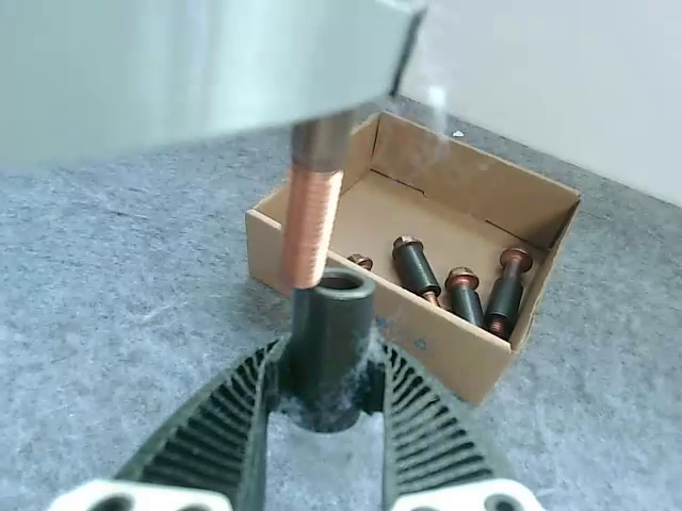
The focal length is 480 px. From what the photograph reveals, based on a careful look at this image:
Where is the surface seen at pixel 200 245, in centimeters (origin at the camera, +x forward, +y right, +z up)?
(30.8, -9.7, 0.7)

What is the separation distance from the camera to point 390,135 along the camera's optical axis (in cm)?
35.9

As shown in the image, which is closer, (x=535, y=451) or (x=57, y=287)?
(x=535, y=451)

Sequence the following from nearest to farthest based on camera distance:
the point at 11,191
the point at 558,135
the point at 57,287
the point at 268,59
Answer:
the point at 268,59
the point at 57,287
the point at 11,191
the point at 558,135

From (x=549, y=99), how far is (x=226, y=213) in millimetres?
297

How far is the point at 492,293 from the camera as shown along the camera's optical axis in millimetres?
291

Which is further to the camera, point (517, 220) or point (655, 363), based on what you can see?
point (517, 220)

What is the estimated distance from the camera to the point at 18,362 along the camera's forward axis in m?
0.234

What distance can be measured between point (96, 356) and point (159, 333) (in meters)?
0.031

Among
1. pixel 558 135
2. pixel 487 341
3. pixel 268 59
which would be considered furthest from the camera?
pixel 558 135

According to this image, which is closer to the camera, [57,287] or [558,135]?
[57,287]

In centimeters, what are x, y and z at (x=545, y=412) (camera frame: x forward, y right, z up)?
(25.1, 10.0, -8.2)

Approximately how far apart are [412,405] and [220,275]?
215mm

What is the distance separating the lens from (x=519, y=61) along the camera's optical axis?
421mm

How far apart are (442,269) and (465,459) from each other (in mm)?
237

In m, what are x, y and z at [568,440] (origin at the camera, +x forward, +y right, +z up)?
(0.241, 0.108, -0.092)

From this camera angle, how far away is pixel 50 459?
0.205 m

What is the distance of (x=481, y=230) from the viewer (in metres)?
0.351

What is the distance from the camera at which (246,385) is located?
0.104 m

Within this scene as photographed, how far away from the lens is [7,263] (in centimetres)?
27.7

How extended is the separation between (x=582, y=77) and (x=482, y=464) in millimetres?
404

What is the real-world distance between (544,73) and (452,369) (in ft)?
0.980

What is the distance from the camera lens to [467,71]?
1.481 ft
